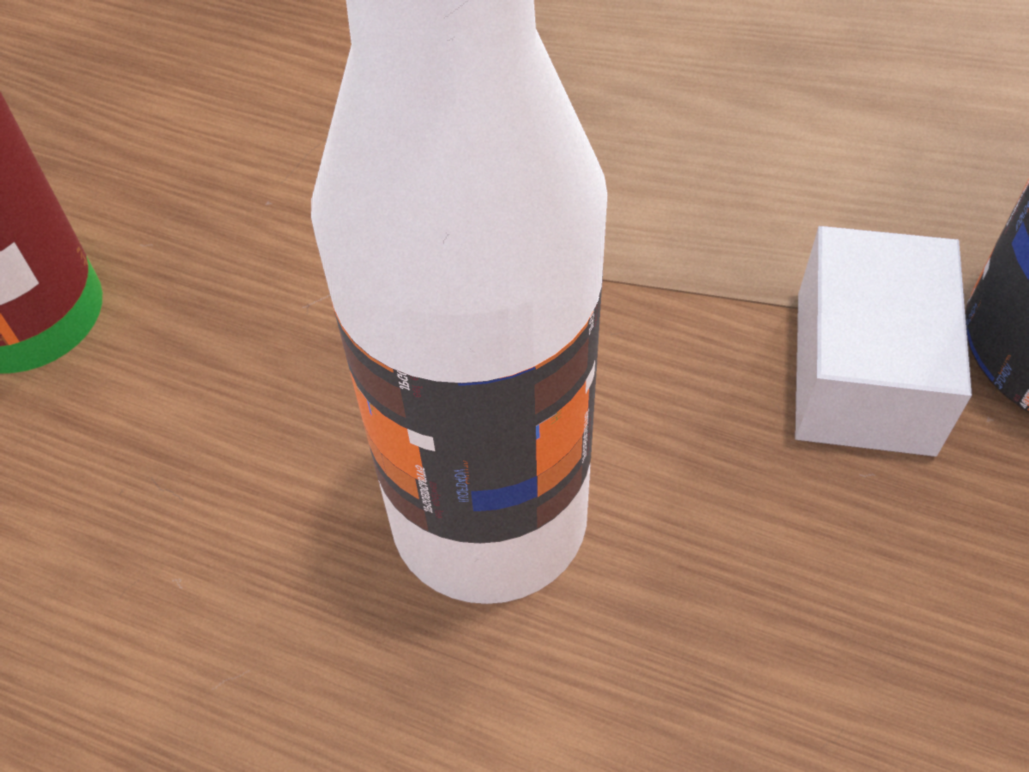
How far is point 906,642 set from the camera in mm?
315

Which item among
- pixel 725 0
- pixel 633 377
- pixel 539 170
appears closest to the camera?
pixel 539 170

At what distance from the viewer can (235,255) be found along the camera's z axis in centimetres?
40.1

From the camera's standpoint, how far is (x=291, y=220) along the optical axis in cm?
41.0

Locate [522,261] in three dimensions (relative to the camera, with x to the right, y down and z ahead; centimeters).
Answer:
(0.2, -2.3, 20.7)

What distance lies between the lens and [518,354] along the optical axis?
0.738 feet

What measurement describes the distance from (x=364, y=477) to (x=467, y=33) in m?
0.197

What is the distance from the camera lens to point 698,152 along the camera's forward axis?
42.2cm

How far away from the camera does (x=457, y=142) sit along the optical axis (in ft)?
0.622

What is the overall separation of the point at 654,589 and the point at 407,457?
0.101 meters

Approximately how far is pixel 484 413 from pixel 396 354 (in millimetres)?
25

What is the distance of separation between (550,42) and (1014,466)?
24.5cm

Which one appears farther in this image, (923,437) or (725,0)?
(725,0)

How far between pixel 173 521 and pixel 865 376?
21.1cm

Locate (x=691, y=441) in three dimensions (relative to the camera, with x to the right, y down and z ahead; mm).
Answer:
(56, 17, 353)

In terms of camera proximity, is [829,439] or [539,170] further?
[829,439]

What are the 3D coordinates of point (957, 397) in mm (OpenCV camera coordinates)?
(126, 3, 319)

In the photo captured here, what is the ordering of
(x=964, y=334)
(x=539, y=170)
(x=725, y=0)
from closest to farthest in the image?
(x=539, y=170) → (x=964, y=334) → (x=725, y=0)

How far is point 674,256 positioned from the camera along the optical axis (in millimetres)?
394

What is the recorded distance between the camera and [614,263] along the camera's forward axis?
0.393m

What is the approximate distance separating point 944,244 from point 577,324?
169 mm

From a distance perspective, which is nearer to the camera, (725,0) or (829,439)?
(829,439)

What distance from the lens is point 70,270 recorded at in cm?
36.5
